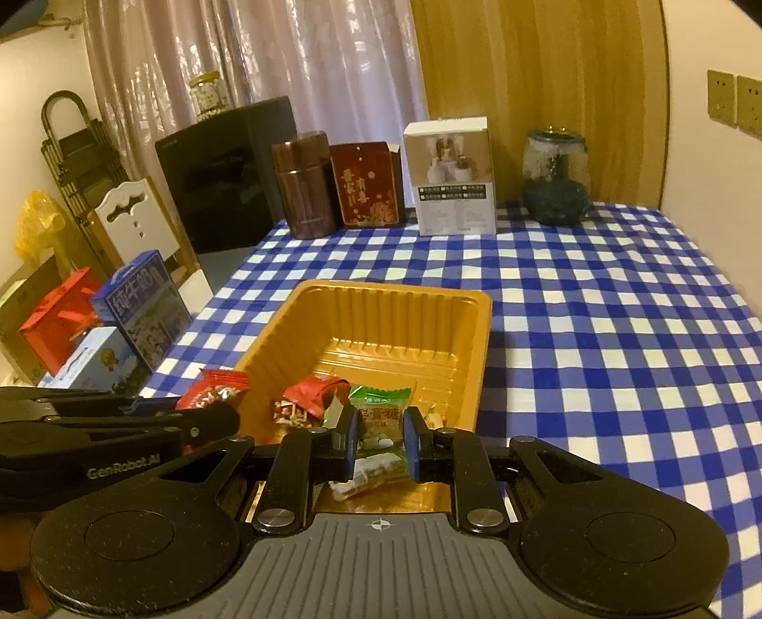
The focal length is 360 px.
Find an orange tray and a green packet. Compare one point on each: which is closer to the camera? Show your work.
Orange tray: at (382, 336), depth ≈ 39.6 cm
Green packet: at (379, 407), depth ≈ 13.7 cm
Compare the depths: 13.7 < 39.6
Closer to the camera: green packet
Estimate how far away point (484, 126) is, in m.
0.45
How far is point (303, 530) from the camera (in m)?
0.06
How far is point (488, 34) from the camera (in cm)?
44.4
